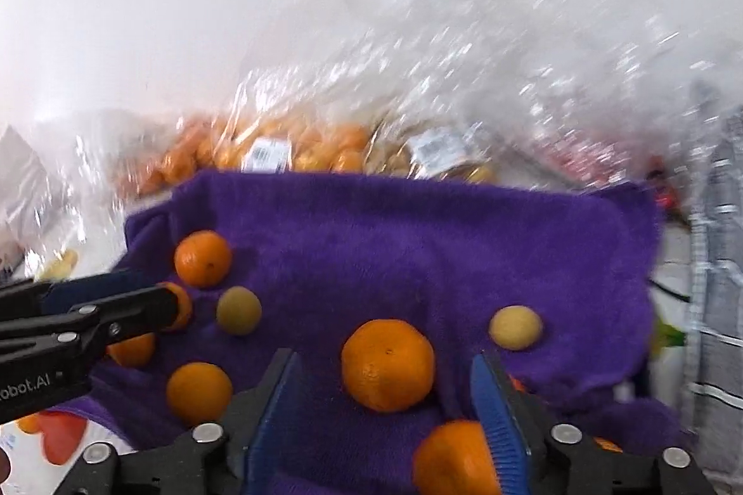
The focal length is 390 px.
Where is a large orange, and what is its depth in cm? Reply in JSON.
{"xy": [387, 363], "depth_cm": 16.1}
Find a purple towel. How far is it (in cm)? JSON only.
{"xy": [335, 254], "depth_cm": 26.4}
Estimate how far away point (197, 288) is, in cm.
25.1
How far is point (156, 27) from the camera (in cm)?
37.2
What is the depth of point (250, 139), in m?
0.359
